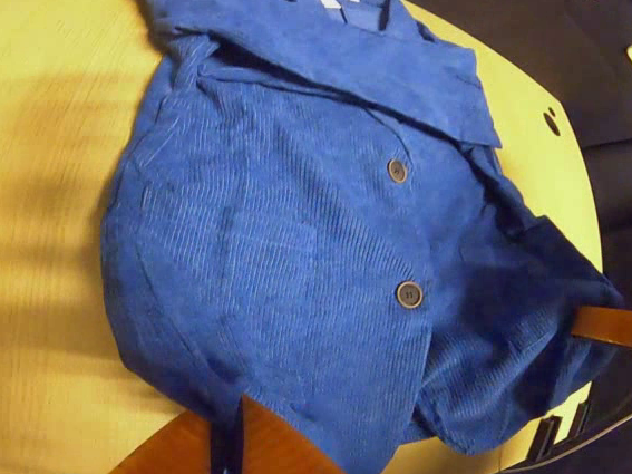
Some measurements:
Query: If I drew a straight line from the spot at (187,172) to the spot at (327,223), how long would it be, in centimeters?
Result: 10.2 cm
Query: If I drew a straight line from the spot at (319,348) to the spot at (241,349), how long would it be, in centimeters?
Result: 5.3 cm
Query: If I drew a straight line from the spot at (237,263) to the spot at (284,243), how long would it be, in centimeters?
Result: 3.4 cm
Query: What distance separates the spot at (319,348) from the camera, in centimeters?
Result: 22.5 cm
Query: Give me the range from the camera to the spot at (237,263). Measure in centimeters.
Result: 21.8 cm
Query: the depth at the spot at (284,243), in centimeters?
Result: 23.1 cm
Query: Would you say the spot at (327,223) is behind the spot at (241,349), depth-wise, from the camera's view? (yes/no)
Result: Yes
